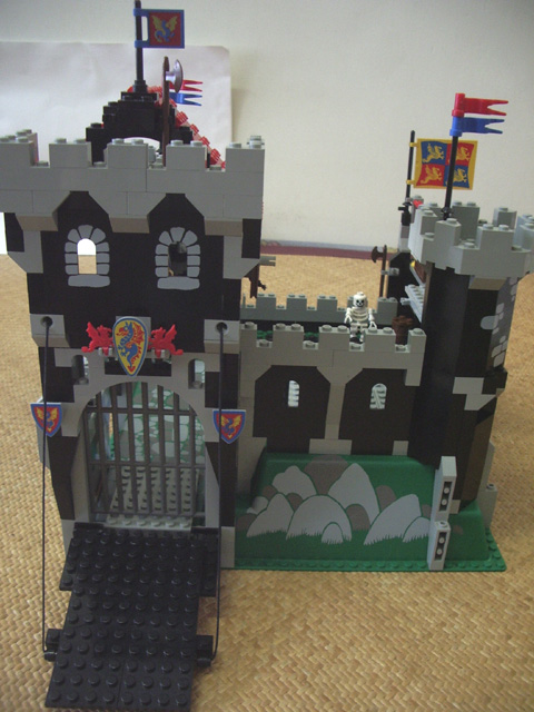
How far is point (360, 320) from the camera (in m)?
0.539
